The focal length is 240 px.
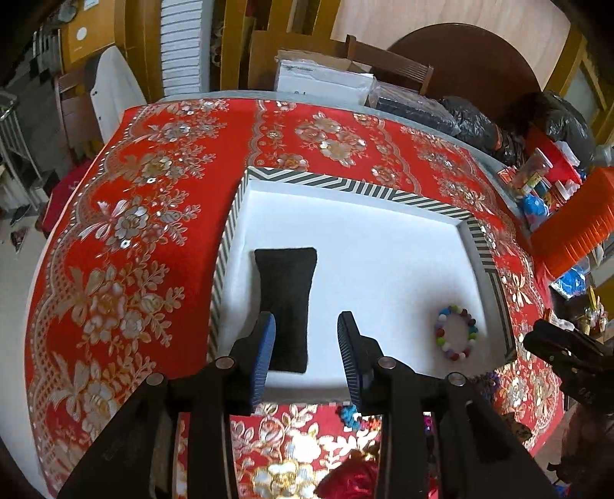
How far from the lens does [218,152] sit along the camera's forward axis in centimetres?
30.4

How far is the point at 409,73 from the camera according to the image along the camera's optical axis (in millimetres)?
663

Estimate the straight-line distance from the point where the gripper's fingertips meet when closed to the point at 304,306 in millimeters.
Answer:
62

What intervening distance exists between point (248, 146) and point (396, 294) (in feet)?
0.954

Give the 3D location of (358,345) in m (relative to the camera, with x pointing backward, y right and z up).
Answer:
(-0.088, 0.020, -0.034)

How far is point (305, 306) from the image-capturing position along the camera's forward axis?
0.640 ft

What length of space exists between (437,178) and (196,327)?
455 millimetres

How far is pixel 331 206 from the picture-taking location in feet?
0.916

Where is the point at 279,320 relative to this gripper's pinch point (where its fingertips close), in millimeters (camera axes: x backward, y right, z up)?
(-44, -21, -12)

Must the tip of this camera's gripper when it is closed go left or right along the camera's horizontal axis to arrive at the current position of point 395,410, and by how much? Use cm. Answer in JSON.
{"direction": "right", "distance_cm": 2.5}

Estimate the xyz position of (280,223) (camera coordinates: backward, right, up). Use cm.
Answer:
(-25.2, -2.9, 3.7)

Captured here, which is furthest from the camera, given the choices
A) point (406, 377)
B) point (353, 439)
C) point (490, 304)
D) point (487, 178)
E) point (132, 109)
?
point (487, 178)

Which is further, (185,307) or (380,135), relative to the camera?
(380,135)

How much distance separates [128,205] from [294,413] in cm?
29.8

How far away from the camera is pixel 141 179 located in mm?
255

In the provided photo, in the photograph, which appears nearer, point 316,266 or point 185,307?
point 185,307

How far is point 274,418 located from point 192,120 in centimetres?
46.3

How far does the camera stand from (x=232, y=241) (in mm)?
213

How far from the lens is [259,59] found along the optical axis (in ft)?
2.146

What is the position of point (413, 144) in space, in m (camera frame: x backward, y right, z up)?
(-0.443, 0.235, 0.253)

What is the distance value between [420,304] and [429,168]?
306mm

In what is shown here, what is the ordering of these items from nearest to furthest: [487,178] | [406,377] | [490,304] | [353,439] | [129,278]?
[406,377] → [353,439] → [129,278] → [490,304] → [487,178]

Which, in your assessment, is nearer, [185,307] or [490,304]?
[185,307]

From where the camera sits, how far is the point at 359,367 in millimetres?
75

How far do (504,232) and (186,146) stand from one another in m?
0.611

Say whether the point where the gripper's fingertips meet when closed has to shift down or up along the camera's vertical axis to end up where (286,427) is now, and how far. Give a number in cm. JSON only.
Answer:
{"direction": "down", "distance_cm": 10.3}

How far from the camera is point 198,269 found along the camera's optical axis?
21.1cm
